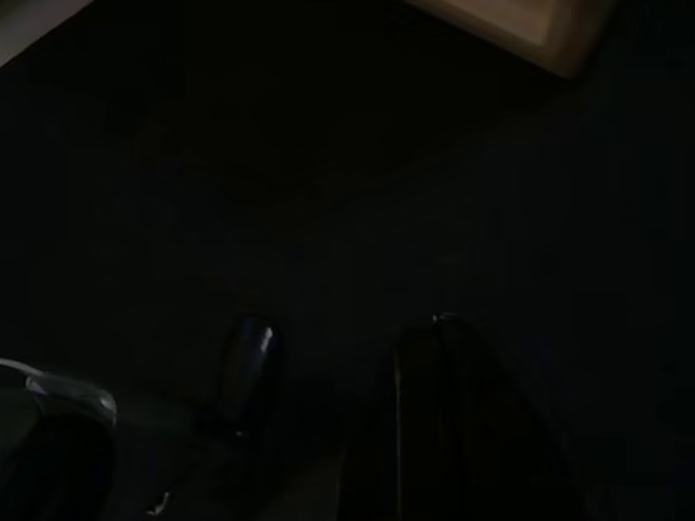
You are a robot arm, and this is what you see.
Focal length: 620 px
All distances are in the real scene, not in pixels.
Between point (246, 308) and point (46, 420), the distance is 0.337 m.
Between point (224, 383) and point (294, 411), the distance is 0.111 m.
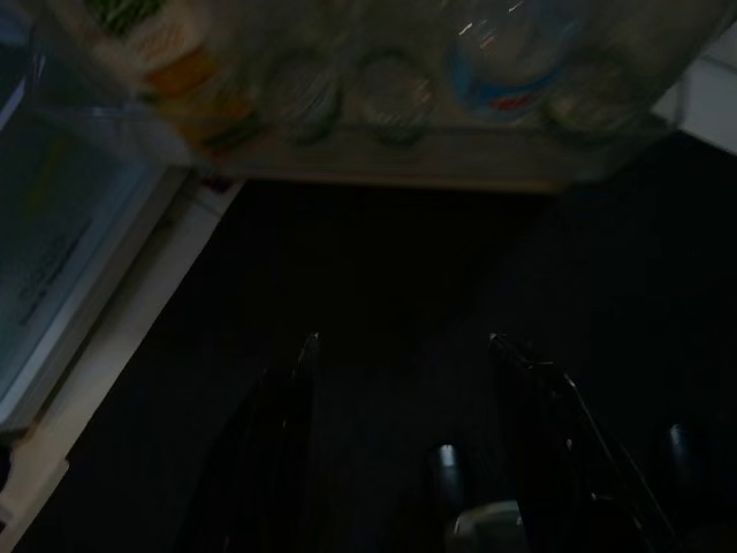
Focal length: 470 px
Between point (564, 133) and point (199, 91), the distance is 0.221 m.
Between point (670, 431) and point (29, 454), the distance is 0.883 m.
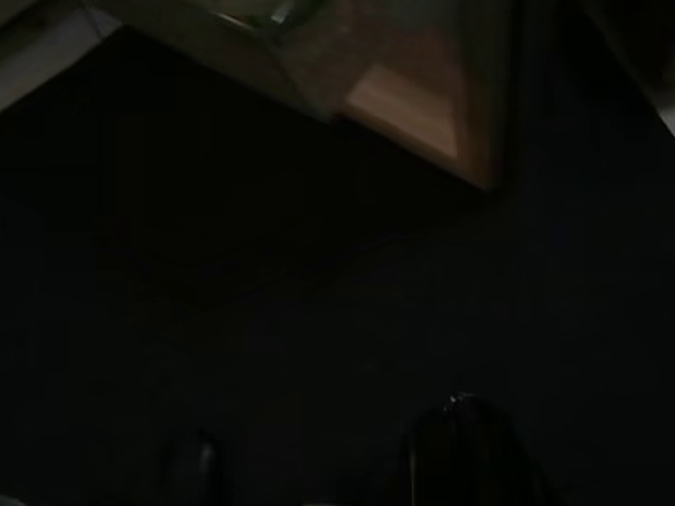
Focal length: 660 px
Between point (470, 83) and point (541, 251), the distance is 0.265 m.
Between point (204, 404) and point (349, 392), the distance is 0.152 m.
